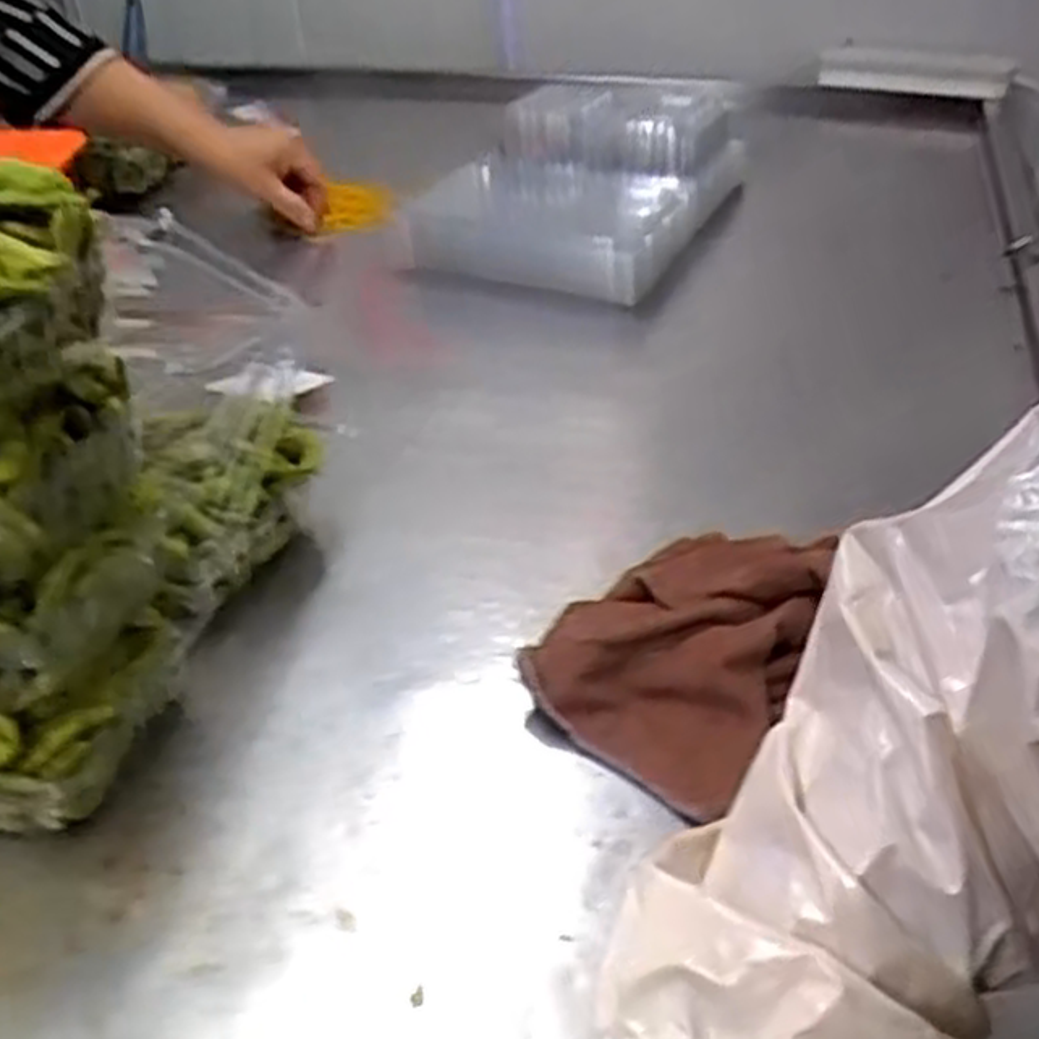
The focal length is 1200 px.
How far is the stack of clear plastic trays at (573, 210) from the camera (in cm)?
107.1
